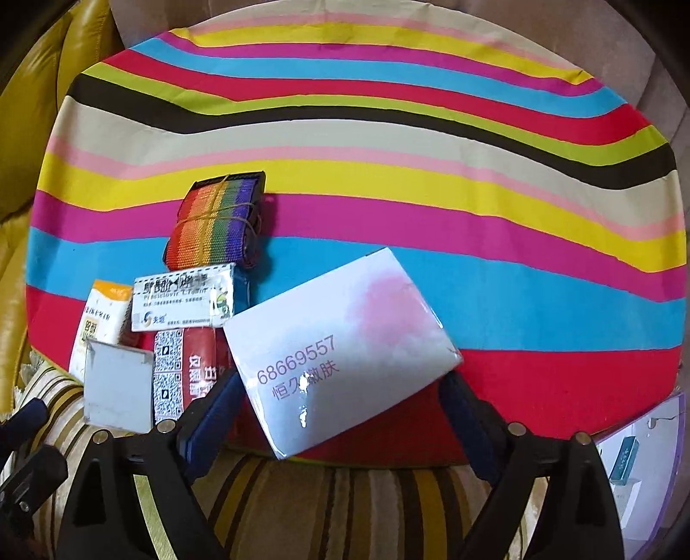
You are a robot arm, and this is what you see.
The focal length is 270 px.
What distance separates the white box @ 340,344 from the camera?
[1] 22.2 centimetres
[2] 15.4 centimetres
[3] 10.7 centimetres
[3] 10.7 centimetres
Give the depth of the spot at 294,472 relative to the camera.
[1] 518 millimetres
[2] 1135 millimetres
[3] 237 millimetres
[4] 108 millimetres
[4] 108 millimetres
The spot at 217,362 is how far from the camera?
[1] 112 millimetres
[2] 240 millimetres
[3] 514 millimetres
[1] 112 millimetres
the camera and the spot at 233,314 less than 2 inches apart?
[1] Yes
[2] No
[2] No
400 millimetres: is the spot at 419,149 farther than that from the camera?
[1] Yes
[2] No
[2] No
